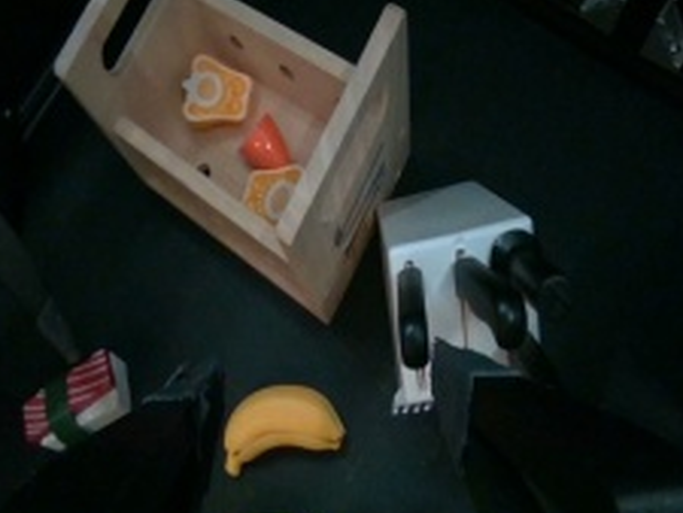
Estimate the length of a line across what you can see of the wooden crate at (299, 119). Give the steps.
Physical size ≈ 23.8 cm
Edge pixels: (81, 24), (393, 180)
Size in the image = √((393 − 81)² + (180 − 24)²) = 349 px
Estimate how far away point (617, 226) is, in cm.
33.9
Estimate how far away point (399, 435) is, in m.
0.341
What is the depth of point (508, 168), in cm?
36.7
